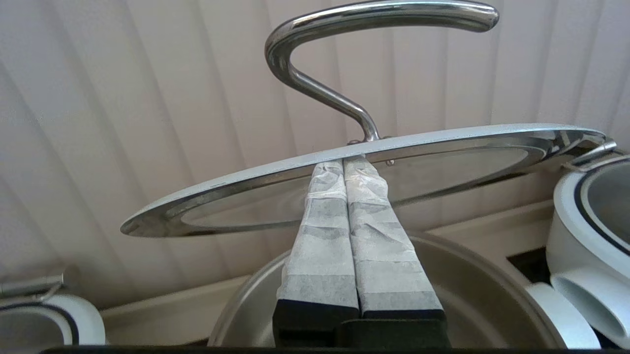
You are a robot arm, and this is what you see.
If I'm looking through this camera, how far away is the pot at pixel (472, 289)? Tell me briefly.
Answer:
Looks like 355mm.
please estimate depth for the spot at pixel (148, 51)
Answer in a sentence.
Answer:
It's 352mm away.
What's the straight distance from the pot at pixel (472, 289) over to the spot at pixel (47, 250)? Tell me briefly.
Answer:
About 561mm, straight-line.
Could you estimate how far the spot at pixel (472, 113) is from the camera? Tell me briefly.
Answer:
Roughly 450mm.
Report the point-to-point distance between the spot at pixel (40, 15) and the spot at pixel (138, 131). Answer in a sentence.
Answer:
I'd say 140mm.
